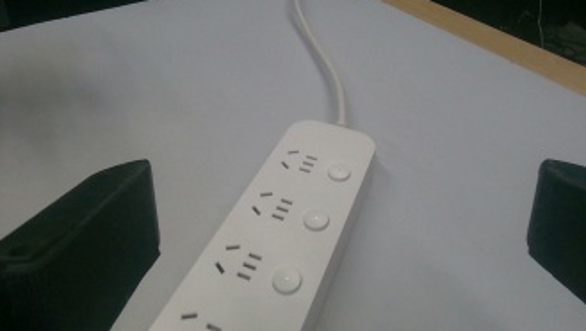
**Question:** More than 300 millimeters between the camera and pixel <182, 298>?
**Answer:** No

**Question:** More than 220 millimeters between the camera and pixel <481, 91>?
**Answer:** Yes

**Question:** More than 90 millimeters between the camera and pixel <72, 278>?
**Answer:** No

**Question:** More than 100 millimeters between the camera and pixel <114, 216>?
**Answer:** No

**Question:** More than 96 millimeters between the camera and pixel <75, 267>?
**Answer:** No

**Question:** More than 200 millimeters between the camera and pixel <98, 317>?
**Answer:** No

